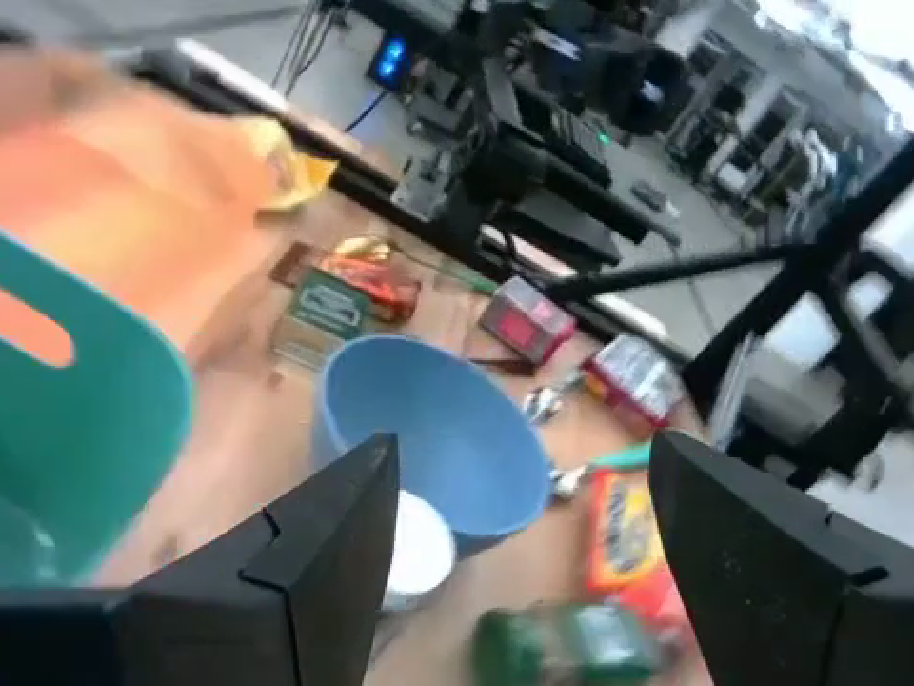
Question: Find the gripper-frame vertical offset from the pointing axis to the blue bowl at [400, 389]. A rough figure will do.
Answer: down by 0.11 m

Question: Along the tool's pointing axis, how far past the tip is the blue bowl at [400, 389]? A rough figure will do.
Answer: 0.28 m

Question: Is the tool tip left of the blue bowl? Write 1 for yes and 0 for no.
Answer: 0

